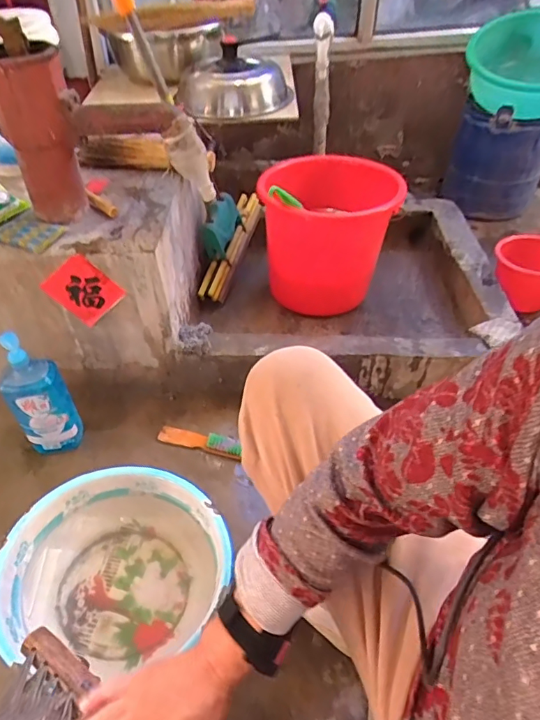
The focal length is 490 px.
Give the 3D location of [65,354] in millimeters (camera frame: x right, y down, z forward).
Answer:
(-459, -8, 1060)

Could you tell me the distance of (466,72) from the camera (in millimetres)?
1929

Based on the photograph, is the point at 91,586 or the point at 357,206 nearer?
the point at 91,586

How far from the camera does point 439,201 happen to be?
5.300ft

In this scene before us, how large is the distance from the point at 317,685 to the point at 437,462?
0.549m

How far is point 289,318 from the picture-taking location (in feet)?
4.376

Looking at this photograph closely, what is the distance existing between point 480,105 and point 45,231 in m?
1.523

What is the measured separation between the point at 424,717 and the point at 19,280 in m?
0.951

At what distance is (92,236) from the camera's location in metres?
0.960

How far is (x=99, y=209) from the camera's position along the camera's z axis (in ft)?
3.352

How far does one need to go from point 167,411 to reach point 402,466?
0.830m

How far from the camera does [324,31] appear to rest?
1114 millimetres

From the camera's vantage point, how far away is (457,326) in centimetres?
134.2

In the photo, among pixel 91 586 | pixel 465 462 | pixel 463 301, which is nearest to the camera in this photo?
pixel 465 462

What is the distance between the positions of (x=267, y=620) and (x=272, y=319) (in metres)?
0.998

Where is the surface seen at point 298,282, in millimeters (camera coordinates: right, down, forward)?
(64, -181, 1255)

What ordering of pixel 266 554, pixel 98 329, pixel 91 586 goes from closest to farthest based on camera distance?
pixel 266 554
pixel 91 586
pixel 98 329

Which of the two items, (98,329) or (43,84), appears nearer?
(43,84)

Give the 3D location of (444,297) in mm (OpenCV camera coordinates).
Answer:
(469, -158, 1425)

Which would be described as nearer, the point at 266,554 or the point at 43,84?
the point at 266,554

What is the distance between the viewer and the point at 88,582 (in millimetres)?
760

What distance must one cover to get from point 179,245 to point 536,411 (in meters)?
0.992

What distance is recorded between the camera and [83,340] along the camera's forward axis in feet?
3.390
